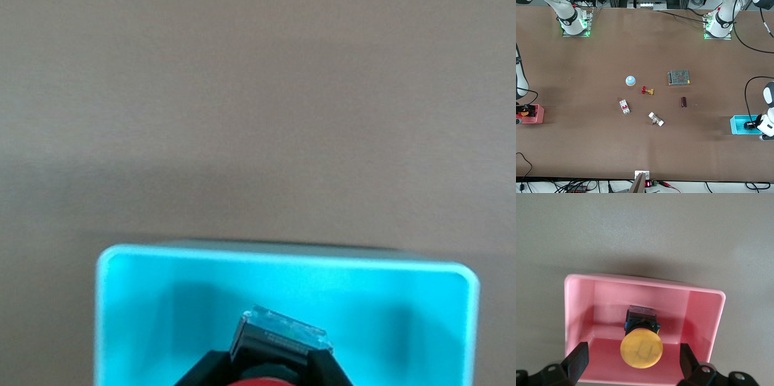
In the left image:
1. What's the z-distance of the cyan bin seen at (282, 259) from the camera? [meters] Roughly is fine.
0.18 meters
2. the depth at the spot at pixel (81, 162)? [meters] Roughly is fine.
0.26 meters
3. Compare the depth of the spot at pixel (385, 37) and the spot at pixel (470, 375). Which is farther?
the spot at pixel (385, 37)
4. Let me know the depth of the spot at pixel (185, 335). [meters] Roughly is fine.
0.25 meters
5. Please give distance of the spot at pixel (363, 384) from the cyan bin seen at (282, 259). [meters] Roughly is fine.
0.11 meters
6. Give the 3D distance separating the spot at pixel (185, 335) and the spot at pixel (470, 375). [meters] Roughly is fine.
0.14 meters
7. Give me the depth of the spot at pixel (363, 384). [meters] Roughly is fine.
0.25 meters
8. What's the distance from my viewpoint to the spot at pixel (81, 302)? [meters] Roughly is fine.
0.26 meters
